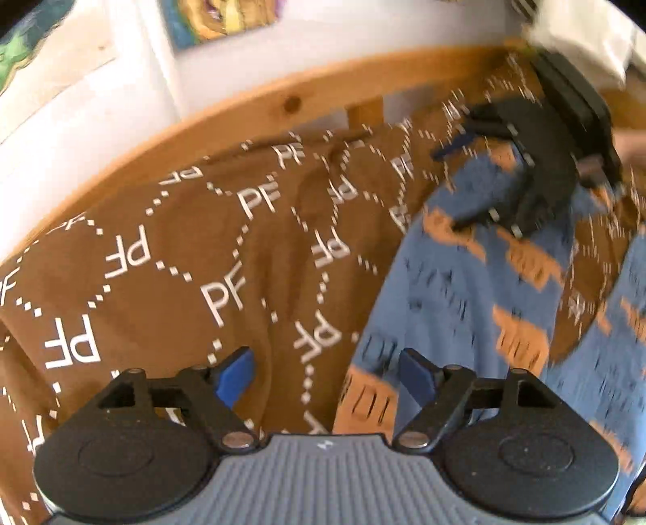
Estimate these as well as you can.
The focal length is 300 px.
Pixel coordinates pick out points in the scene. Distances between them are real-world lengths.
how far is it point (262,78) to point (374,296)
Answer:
11 inches
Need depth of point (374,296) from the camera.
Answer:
8 inches
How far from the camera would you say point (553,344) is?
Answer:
8 inches
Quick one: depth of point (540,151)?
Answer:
7 inches
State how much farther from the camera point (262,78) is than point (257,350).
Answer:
5 inches
